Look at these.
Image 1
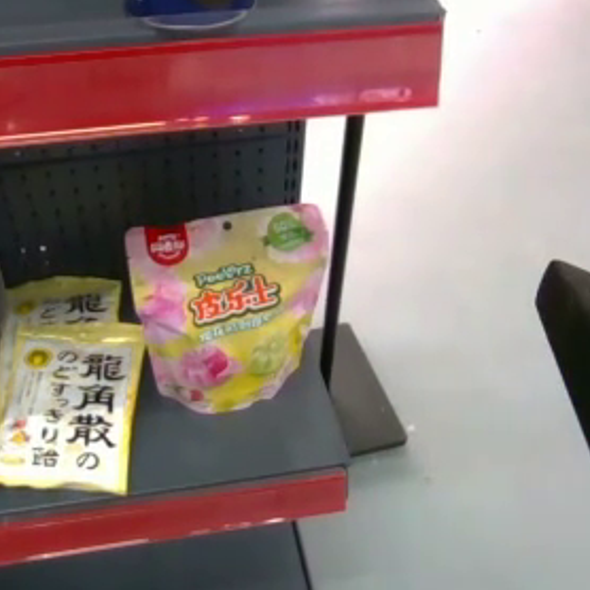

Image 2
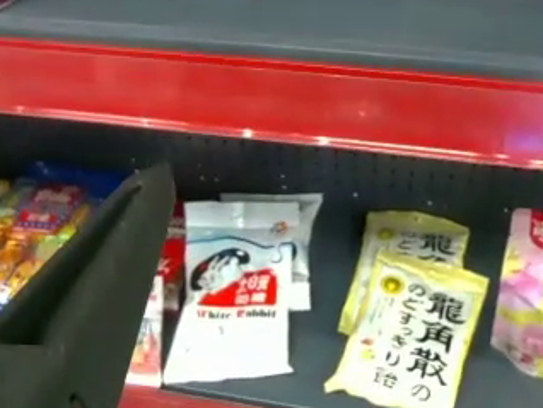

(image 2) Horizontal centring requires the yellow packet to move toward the left.
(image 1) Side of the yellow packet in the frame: left.
